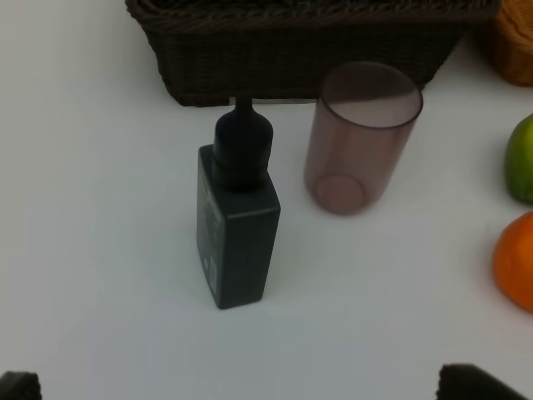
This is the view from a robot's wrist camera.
1. If I push the orange at column 514, row 250 from its right side, will it move away from the centre or toward the centre of the photo?
Toward the centre.
2. Which answer, right or left, is the true side of the gripper where the mauve cup sits in the camera view?
Right.
3. Does nudging the orange at column 514, row 250 toward the right edge of the picture mean closing in on the mauve cup sideways?
No.
